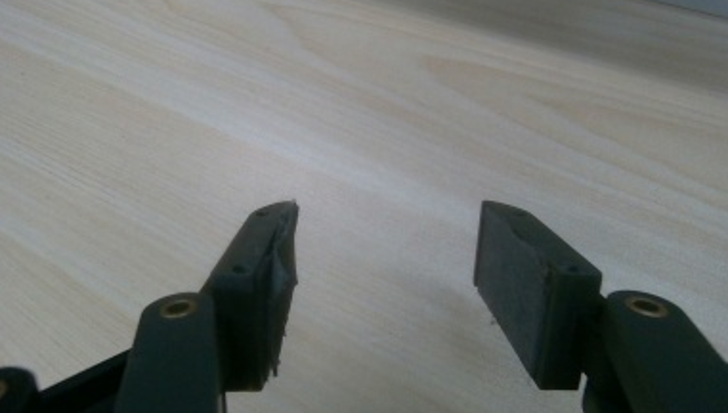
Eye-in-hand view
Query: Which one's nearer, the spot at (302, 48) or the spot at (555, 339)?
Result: The spot at (555, 339).
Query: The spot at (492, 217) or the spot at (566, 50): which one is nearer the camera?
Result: The spot at (492, 217).
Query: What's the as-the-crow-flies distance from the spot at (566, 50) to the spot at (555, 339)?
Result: About 13.8 centimeters.
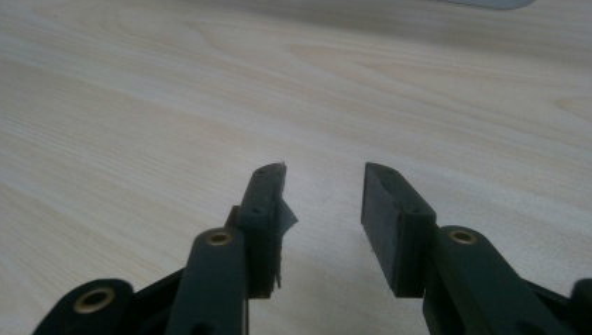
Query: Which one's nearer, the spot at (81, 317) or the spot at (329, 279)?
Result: The spot at (81, 317).
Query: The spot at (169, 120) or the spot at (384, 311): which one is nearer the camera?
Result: The spot at (384, 311).
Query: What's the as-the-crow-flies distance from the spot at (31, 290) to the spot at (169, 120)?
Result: About 11.0 centimeters.
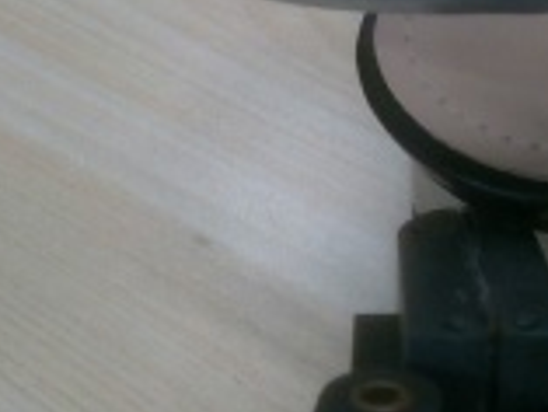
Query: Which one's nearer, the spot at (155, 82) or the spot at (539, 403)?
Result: The spot at (539, 403).
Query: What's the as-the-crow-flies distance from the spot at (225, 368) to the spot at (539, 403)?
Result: About 8.1 centimeters.
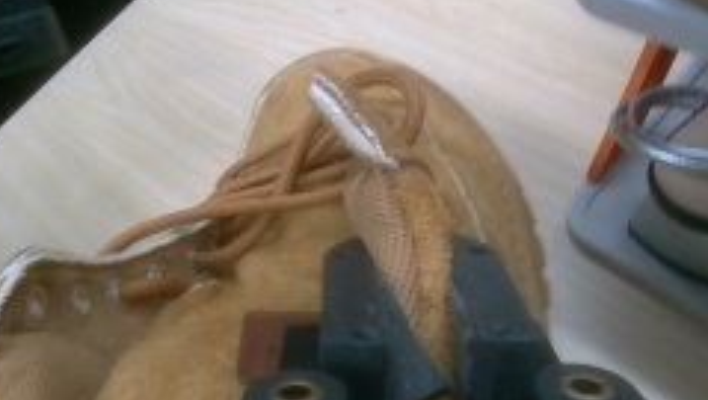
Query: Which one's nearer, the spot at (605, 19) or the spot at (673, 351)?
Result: The spot at (605, 19).
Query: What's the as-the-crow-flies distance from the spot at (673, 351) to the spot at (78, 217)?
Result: About 38.4 centimeters.
